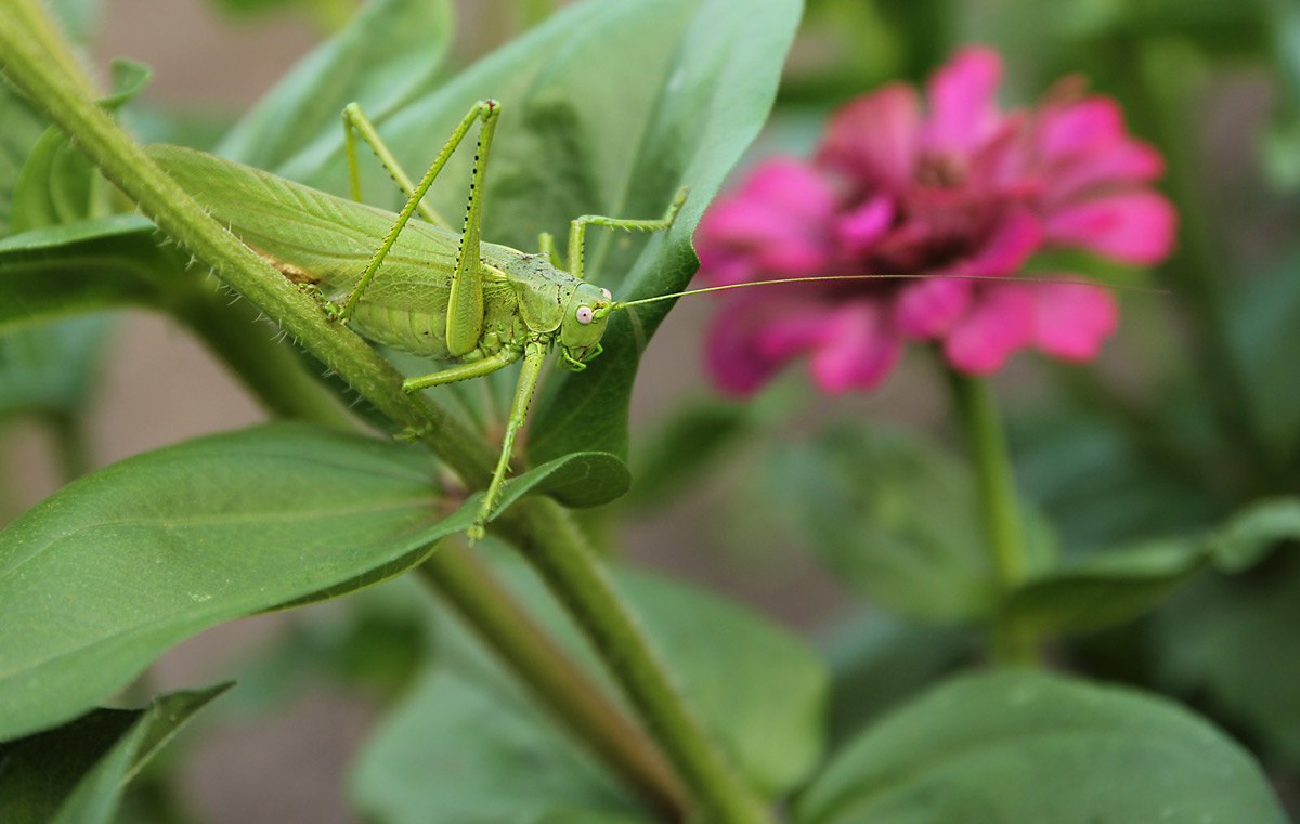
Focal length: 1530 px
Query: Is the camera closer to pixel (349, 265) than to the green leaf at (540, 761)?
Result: Yes.
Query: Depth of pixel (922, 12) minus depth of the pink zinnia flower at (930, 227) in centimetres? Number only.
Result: 7.8
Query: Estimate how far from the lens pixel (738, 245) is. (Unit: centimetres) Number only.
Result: 19.7
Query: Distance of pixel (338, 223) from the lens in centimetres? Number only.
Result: 15.5
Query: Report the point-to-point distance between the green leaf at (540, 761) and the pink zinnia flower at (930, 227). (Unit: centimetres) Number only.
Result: 8.3
